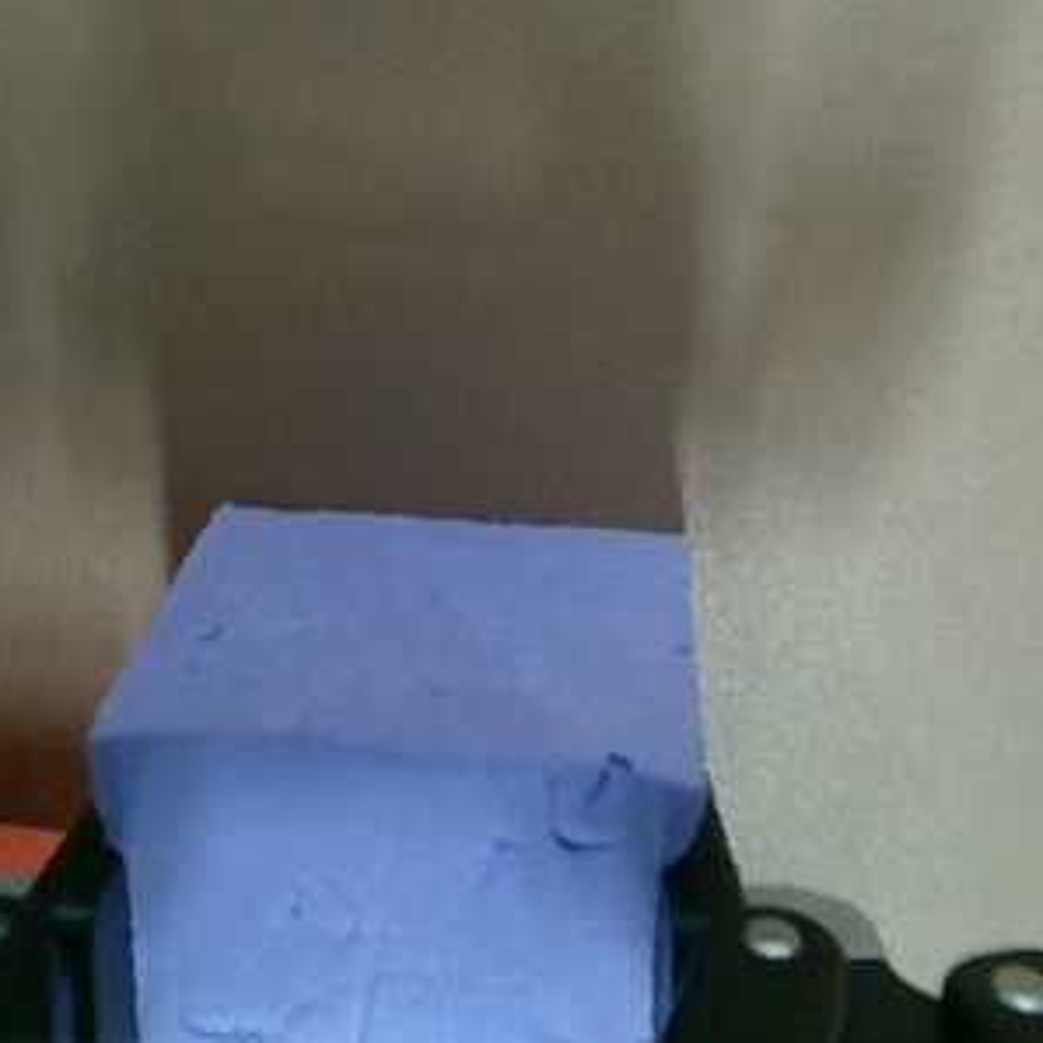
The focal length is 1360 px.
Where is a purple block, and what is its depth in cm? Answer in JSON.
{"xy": [397, 750], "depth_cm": 12.6}
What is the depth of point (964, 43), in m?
0.155
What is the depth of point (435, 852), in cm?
12.8
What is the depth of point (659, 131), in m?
0.161
